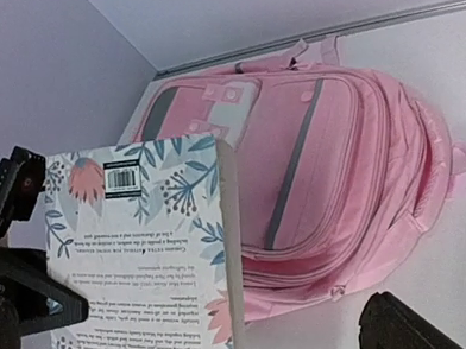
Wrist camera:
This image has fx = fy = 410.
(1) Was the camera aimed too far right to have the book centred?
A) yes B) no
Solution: A
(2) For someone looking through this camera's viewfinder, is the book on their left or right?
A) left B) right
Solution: A
